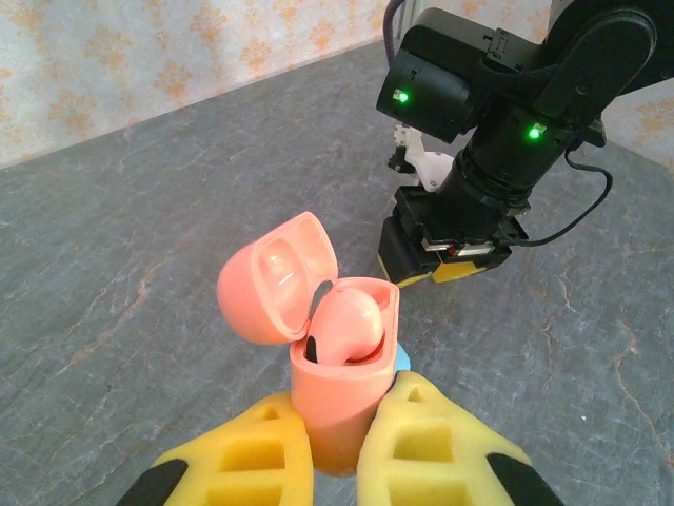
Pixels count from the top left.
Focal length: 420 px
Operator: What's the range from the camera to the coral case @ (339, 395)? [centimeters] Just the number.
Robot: 7.8
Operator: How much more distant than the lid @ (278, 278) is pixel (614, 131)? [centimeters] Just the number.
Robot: 56.4
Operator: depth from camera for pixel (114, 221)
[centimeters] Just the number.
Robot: 45.8
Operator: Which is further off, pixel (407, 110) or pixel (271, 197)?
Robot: pixel (271, 197)
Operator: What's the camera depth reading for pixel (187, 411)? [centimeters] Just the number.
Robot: 32.7
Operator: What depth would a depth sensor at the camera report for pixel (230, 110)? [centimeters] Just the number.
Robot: 62.0
